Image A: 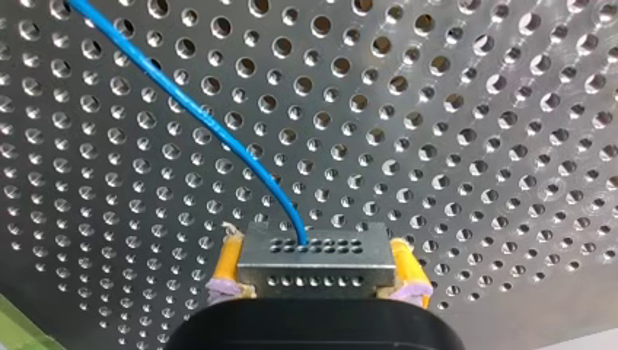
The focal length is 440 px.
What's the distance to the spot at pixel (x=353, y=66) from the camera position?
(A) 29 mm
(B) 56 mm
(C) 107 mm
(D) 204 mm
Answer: D
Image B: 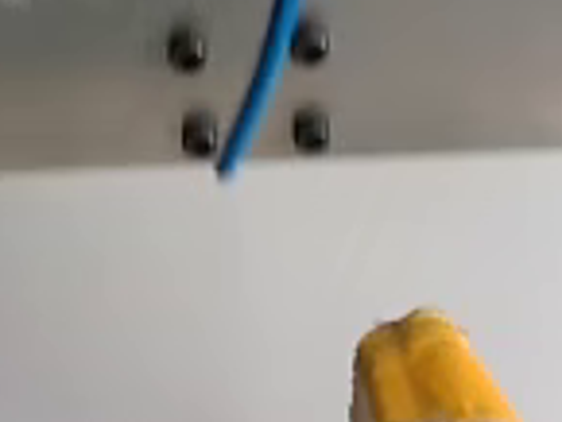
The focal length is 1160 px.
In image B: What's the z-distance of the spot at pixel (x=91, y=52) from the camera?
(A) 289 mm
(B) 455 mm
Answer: A
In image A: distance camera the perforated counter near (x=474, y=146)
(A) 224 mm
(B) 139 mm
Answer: A
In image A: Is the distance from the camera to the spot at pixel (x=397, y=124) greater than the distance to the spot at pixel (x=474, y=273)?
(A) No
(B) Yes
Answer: A
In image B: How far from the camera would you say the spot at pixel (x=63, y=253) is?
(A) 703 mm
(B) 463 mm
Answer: B
